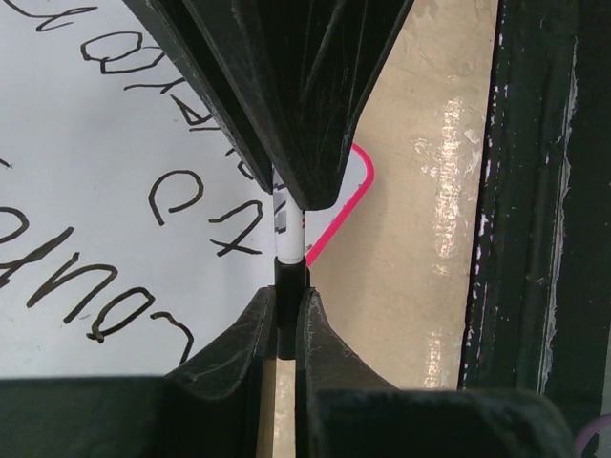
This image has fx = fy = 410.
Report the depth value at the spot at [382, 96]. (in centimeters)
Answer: It's 34.8cm away.
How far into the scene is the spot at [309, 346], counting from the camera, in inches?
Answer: It's 3.7in away.
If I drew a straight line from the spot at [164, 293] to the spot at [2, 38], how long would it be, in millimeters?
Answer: It's about 203mm.
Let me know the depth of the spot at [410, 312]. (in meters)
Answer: About 0.336m.
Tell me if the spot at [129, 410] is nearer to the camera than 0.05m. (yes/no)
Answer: Yes.
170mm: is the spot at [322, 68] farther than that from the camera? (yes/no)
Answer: No.
